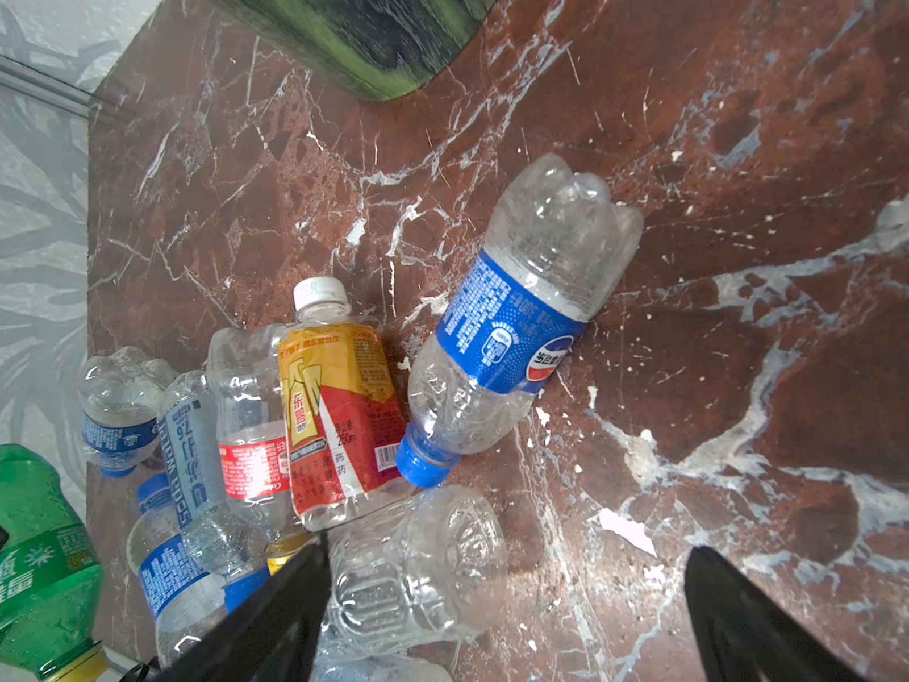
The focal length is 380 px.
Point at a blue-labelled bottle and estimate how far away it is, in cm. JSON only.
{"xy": [559, 247], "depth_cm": 14.2}
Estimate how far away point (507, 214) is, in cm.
15.2
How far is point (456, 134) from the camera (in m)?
0.236
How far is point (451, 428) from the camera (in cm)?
17.0
